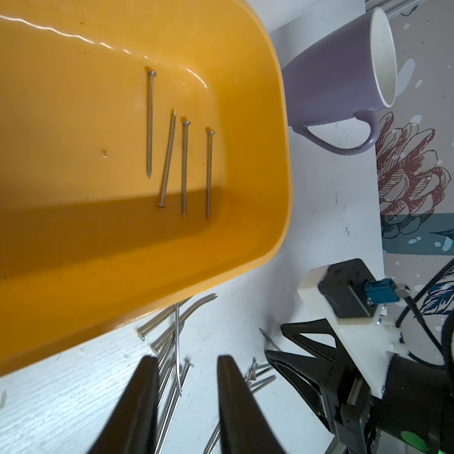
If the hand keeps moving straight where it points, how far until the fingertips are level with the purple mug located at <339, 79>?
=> 202 mm
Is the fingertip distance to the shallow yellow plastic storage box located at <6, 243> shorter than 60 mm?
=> Nope
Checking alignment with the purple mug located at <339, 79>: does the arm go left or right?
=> Right
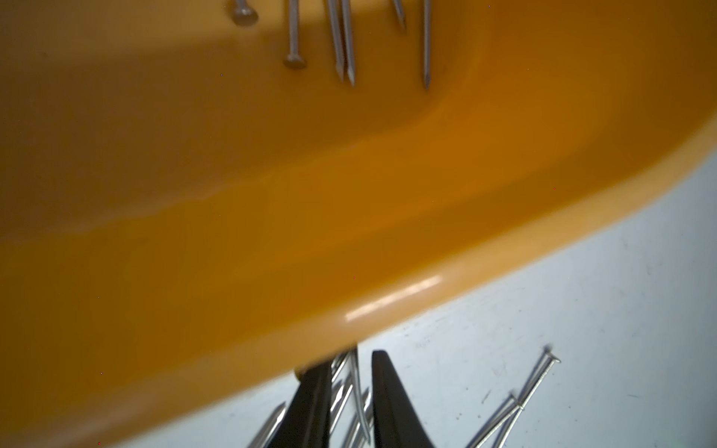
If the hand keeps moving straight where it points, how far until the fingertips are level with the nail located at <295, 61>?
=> 24 mm
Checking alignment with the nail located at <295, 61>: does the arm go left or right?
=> Left
